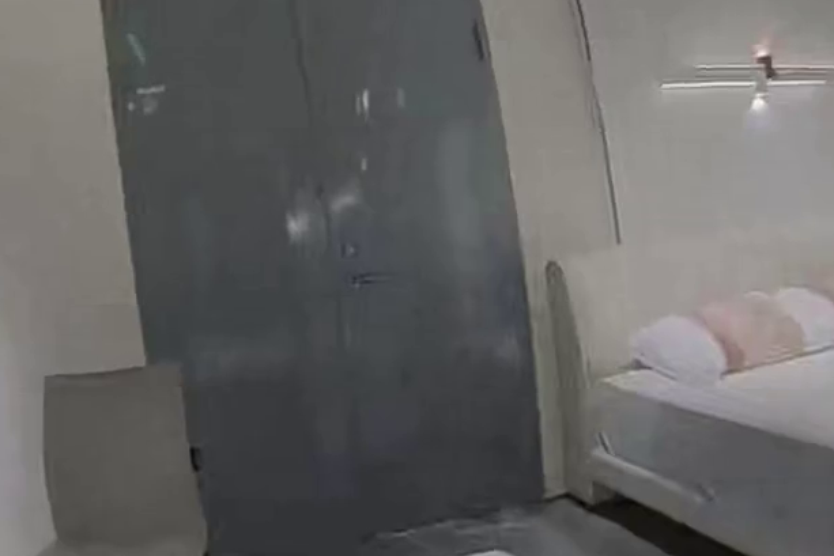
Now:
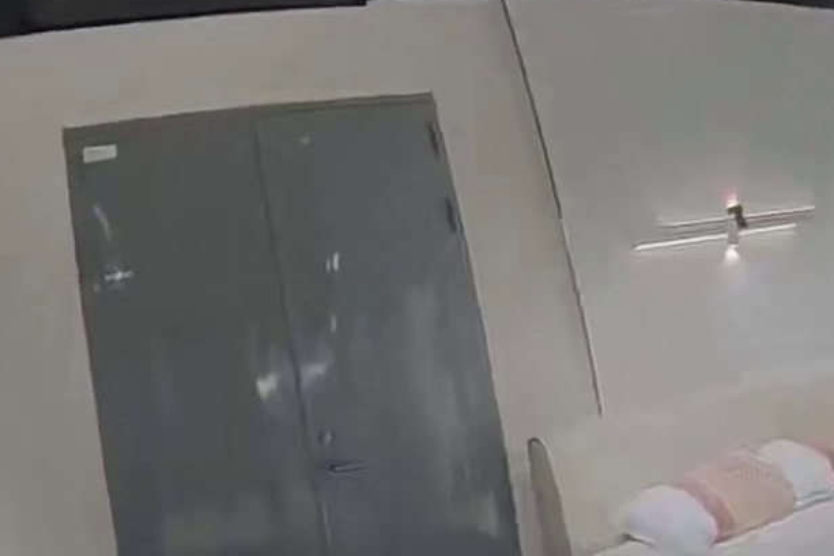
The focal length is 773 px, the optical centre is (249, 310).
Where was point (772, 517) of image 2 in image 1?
[781, 357]
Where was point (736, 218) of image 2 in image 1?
[765, 67]
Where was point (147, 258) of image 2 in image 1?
[179, 76]
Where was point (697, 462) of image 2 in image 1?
[711, 301]
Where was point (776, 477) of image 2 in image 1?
[788, 322]
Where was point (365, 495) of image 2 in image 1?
[385, 310]
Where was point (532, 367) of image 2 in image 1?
[553, 195]
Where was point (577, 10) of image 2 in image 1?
out of view
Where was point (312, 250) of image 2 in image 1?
[339, 70]
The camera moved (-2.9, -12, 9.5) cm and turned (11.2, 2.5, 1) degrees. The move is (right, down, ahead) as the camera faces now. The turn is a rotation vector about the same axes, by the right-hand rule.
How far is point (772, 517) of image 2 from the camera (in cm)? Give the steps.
In image 1: (781, 357)
Lens distortion: too large to triangulate
Depth ≈ 217.0 cm
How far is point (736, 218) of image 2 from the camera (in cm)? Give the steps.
In image 1: (765, 67)
Lens distortion: too large to triangulate
Depth ≈ 305.8 cm
